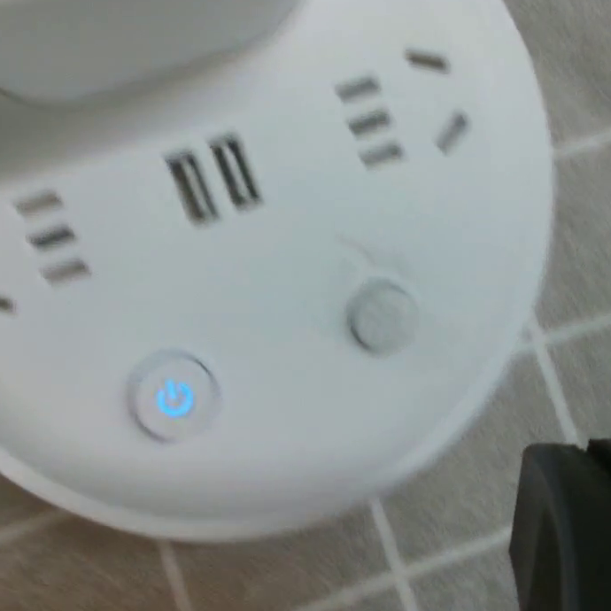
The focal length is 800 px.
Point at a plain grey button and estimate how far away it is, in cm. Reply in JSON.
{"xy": [381, 316], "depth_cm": 15.8}
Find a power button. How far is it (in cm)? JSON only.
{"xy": [174, 398], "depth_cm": 15.4}
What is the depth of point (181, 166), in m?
0.154
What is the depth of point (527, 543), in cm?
11.5
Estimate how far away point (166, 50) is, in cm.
13.9
